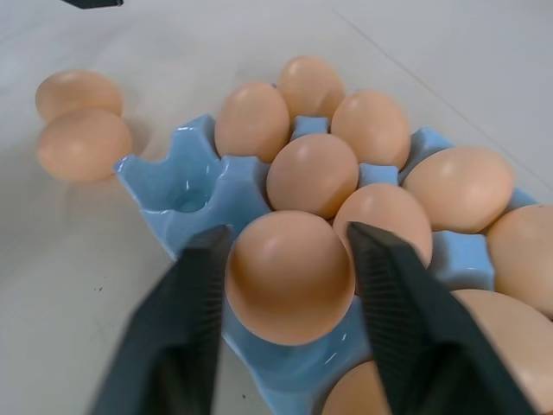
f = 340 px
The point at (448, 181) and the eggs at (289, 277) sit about 10 cm from each other.
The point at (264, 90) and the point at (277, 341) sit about 13 cm from each other.
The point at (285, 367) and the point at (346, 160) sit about 9 cm from each other.
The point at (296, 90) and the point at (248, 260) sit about 13 cm from each other.
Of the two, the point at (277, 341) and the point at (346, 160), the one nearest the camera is the point at (277, 341).
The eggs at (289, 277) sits 9 cm from the camera.
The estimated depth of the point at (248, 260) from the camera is 9 cm.
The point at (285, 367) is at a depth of 11 cm.
